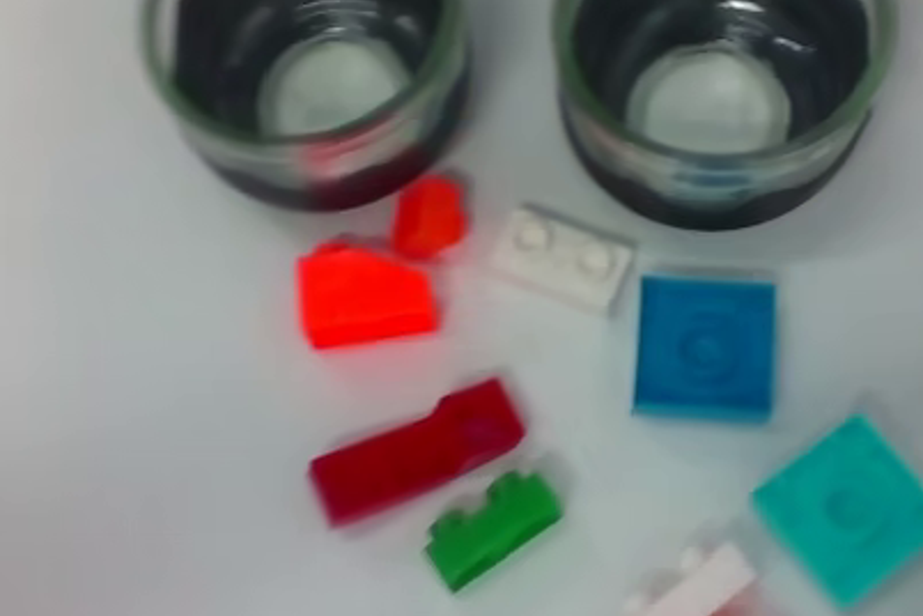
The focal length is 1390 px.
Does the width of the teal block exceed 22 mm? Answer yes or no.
yes
